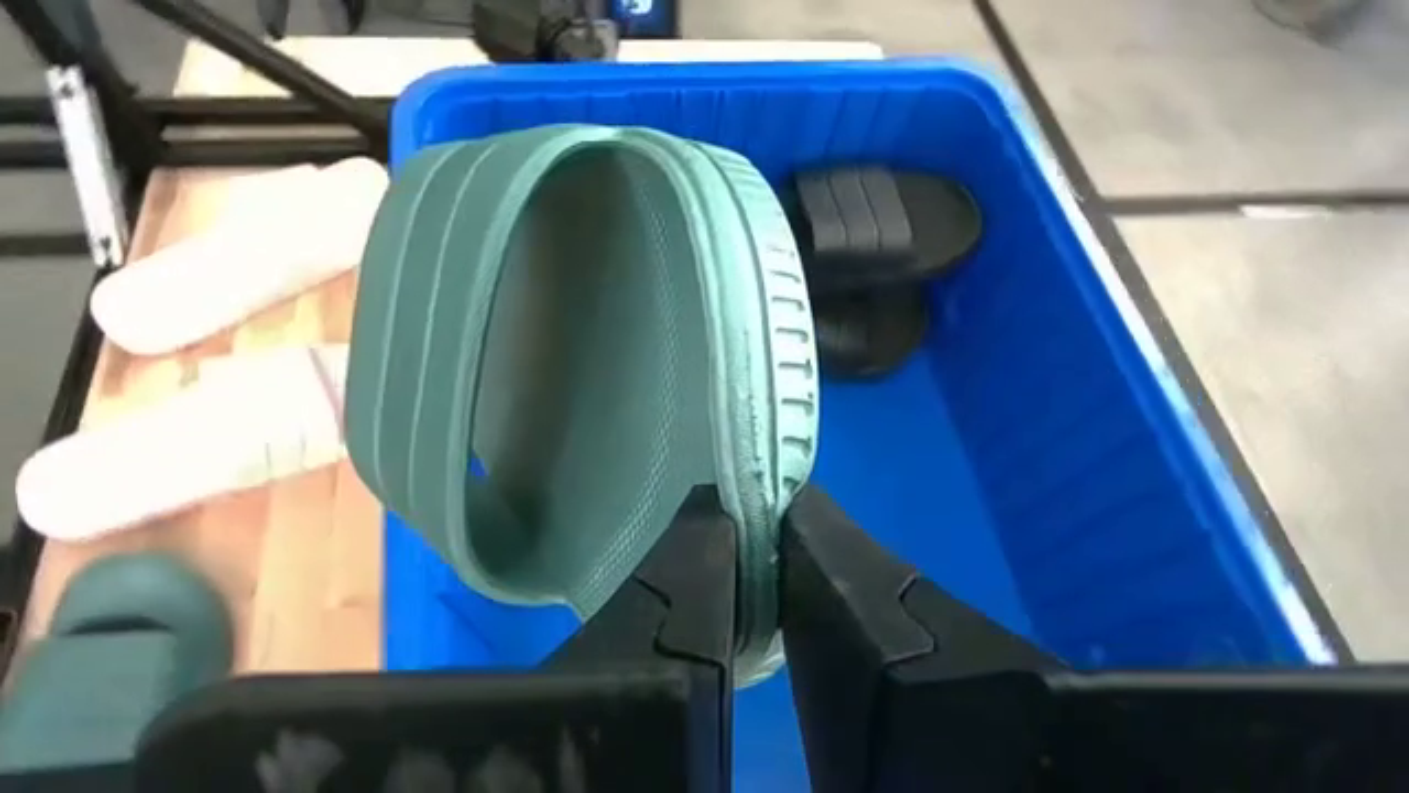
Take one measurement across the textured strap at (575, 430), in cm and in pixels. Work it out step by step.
Real size ≈ 8.9 cm
Endpoints: (546, 602), (627, 129)
Apparent size = √((627 − 546)² + (602 − 129)²) = 480 px
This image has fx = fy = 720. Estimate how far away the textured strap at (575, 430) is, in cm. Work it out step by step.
Depth = focal length × real size / apparent size = 720 × 8.9 / 480 = 13.3 cm
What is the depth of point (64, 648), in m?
0.41
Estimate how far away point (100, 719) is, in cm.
39.1
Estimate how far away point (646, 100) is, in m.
0.51
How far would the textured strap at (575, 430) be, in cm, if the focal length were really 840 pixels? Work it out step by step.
Depth = focal length × real size / apparent size = 840 × 8.9 / 480 = 15.6 cm
